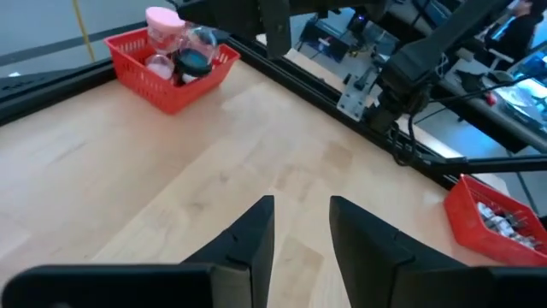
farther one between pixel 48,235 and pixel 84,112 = Pixel 84,112
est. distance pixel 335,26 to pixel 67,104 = 128 inches
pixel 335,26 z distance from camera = 122 inches
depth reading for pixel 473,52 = 29 inches
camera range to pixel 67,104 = 12 inches
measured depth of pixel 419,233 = 16 inches
